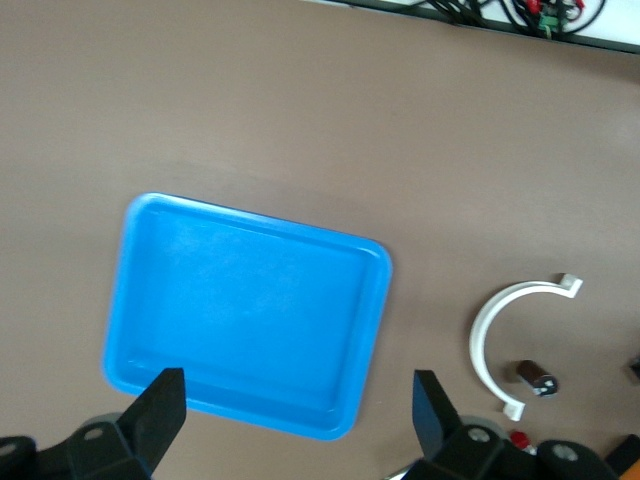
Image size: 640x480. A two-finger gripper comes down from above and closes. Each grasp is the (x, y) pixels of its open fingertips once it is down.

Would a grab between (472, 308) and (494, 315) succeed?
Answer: Yes

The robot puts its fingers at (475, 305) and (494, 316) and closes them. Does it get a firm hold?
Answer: Yes

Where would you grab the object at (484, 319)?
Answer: [[466, 318], [490, 327]]

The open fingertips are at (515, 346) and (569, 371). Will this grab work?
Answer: No

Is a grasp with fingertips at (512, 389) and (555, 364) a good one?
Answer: Yes

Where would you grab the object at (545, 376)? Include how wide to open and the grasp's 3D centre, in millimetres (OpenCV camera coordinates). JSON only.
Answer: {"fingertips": [[519, 390], [547, 361]], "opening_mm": 52, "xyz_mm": [268, 168, 490]}

